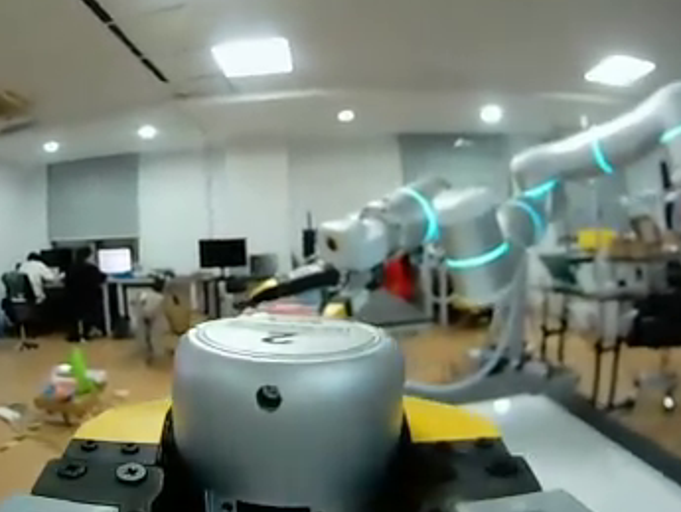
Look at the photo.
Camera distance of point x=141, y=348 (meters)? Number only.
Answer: 4.01
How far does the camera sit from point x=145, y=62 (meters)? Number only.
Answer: 2.85
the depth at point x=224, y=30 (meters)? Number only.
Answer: 2.61
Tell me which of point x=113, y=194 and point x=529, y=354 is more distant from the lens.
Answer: point x=113, y=194
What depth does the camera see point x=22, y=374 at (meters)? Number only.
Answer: 2.76
